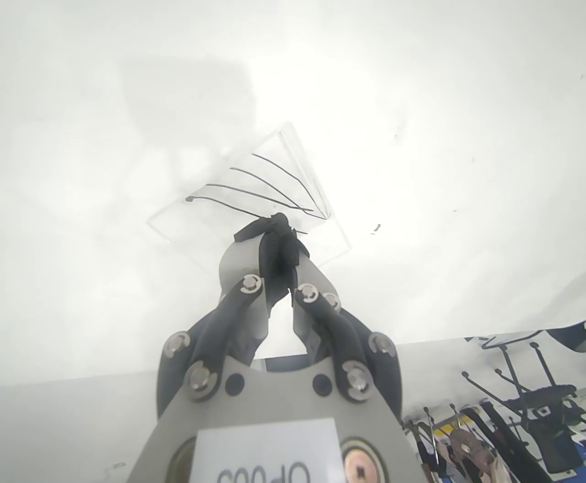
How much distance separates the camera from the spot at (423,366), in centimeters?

It's about 195.6 cm away.

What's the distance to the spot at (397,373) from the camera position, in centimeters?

It's roughly 6.7 cm from the lens.

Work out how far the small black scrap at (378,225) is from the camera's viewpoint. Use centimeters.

Its depth is about 19.1 cm.

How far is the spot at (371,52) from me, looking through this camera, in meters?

Around 0.121 m.

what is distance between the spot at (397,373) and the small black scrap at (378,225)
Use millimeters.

Somewhere around 147 mm.

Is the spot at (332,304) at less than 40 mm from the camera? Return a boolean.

False

